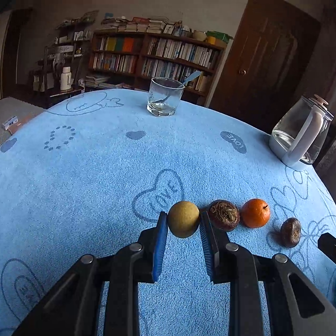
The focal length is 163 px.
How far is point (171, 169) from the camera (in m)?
0.225
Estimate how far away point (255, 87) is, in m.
1.462
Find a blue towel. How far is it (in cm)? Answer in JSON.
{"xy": [79, 185], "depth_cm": 16.1}
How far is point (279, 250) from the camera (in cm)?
17.5
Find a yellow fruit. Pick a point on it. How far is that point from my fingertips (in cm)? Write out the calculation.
Where the fingertips would meet: at (183, 216), depth: about 13.1 cm
Yellow fruit: at (183, 222), depth: about 11.2 cm
Forward = object depth - fingertip depth = 11.2 - 13.1 = -1.9 cm
Right of the fingertips: about 0.1 cm
Down from the fingertips: about -0.1 cm
Distance = sqrt(forward^2 + right^2 + down^2) = sqrt((-1.9)^2 + 0.1^2 + (-0.1)^2) = 1.9 cm
